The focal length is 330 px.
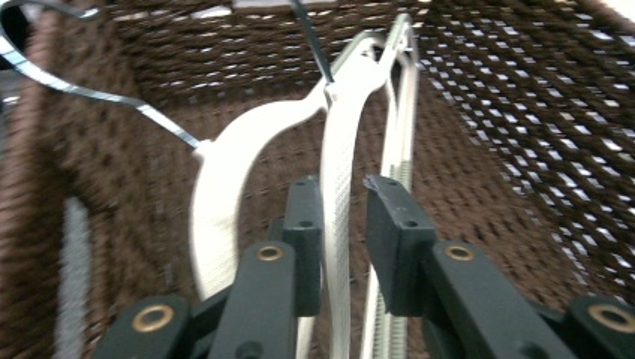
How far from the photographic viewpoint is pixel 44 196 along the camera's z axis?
0.09 m

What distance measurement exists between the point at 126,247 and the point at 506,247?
0.22 m

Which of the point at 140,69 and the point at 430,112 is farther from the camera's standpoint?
the point at 430,112

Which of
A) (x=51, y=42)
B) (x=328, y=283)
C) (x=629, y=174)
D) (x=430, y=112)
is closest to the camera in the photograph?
(x=328, y=283)

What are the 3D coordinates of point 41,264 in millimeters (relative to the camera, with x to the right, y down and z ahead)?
(-70, 22, 82)

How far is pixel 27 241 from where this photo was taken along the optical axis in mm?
79

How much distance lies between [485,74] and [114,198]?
0.26m

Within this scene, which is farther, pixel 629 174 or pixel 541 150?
pixel 541 150

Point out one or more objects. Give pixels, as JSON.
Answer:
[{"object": "basket hanger", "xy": [337, 172]}]

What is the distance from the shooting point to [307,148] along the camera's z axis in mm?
245

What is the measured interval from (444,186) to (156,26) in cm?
22.8

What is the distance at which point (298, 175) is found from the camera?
0.23 meters

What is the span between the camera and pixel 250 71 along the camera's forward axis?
0.27 meters

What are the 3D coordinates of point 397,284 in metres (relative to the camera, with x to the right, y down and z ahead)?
(0.019, 0.025, 0.075)

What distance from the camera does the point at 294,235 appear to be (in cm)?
7.6

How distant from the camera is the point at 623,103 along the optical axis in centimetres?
16.8

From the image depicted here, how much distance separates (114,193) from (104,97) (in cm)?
4.7

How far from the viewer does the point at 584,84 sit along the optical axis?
0.18m
